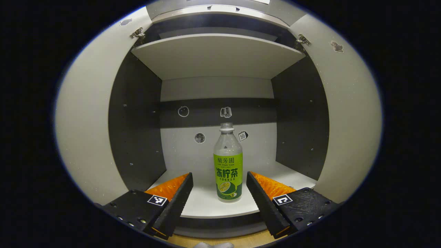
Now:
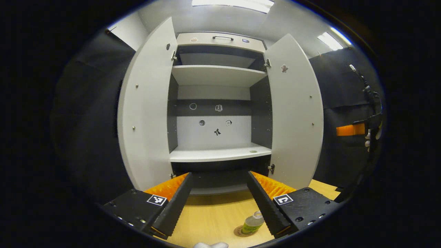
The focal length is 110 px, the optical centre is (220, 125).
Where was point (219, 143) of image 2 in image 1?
hidden
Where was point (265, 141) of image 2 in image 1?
[302, 167]
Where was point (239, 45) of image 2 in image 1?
[249, 14]
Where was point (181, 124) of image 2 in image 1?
[167, 141]
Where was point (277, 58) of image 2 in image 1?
[317, 33]
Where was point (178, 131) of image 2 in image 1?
[165, 152]
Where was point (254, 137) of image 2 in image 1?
[282, 157]
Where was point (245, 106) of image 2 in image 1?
[268, 108]
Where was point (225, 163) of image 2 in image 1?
hidden
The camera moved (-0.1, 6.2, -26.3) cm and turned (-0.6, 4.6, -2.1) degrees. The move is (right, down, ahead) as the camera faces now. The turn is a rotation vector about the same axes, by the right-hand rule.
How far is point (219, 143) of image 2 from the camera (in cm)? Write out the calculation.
Same point in image 1: hidden, so can't triangulate
Depth by eye ≈ 67.3 cm
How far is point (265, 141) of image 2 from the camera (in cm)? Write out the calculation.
Same point in image 1: (302, 167)
Lens distortion: too large to triangulate
Depth by eye ≈ 54.2 cm
